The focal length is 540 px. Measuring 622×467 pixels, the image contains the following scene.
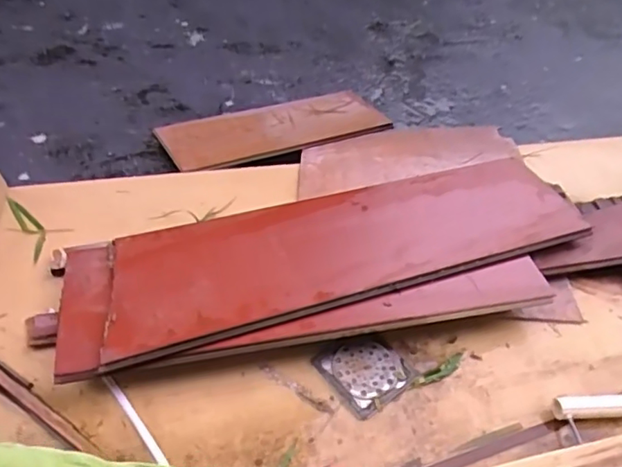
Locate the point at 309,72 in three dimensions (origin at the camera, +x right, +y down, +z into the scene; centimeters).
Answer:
(-0.3, -38.8, 130.5)

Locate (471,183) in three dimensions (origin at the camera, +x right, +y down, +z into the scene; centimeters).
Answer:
(25.7, -8.1, 86.9)

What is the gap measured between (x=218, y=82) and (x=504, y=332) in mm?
853

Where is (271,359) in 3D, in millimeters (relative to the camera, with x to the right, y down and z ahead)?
(-50, 160, 685)

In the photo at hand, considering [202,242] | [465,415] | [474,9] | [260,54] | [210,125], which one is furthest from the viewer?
[474,9]

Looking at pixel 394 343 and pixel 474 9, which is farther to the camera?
pixel 474 9

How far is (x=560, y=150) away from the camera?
1.006 meters

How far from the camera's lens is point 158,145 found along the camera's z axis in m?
1.078

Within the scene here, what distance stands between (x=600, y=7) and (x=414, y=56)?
0.748 m

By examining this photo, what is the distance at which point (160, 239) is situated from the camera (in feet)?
2.394

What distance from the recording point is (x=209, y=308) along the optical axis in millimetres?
670

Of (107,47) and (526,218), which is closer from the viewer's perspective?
(526,218)

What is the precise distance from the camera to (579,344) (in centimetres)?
73.7

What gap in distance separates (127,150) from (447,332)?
701mm

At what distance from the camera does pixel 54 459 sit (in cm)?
31.9

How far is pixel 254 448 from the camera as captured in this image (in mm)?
613

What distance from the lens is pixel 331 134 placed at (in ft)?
3.606

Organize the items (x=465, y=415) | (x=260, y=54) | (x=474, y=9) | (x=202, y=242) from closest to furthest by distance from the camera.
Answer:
(x=465, y=415), (x=202, y=242), (x=260, y=54), (x=474, y=9)

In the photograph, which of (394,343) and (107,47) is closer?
(394,343)

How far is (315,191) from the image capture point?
843 mm

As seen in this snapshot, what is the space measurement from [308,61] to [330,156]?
458 millimetres

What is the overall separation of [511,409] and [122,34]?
4.150 ft

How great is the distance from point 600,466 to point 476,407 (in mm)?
154
